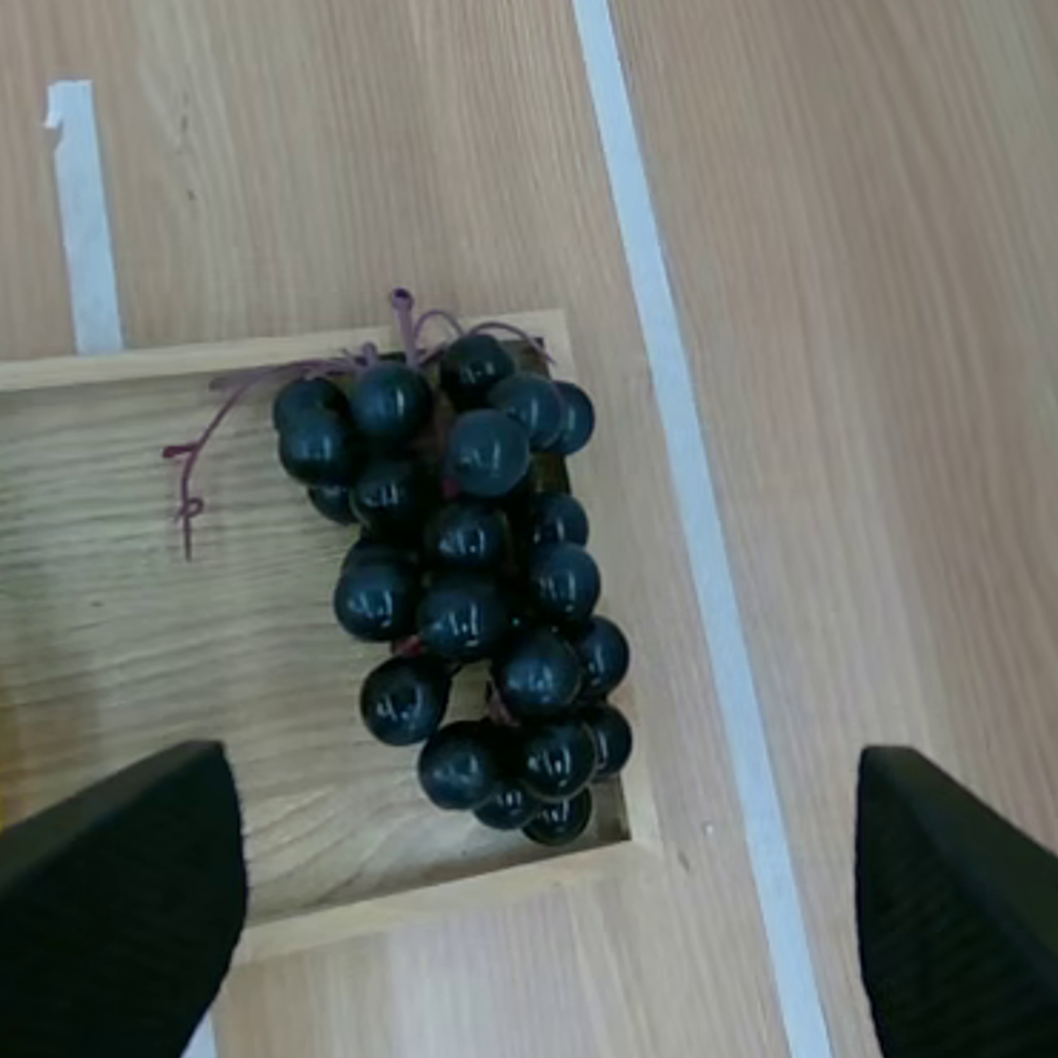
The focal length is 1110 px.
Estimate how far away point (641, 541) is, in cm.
34.2
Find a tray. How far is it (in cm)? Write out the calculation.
Position in the image: (115, 647)
Edge pixels: (197, 346), (343, 935)
Size in pixels = √((343 - 197)² + (935 - 346)²) = 607 px
Real size ≈ 15.9 cm
Distance from the camera = focal length · real size / size in pixels = 1110 · 15.9 / 607 = 29.1 cm
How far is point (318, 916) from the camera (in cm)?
28.2
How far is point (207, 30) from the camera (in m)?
0.340
